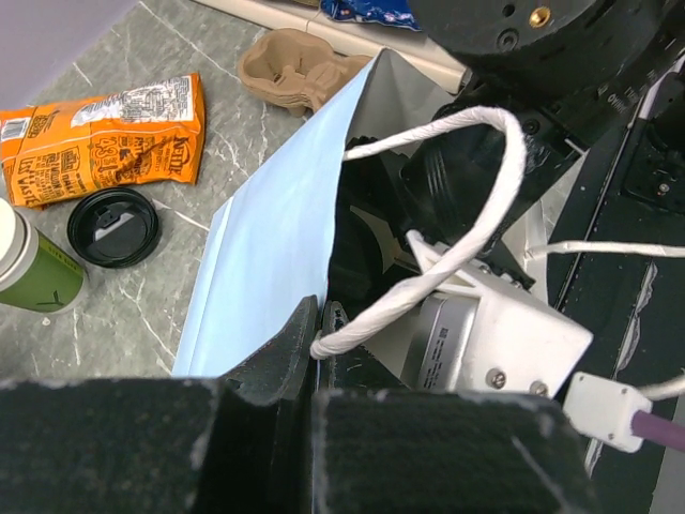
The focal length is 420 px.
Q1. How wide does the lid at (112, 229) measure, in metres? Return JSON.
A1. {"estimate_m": 0.095}

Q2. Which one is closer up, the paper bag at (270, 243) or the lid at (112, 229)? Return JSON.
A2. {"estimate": "paper bag"}

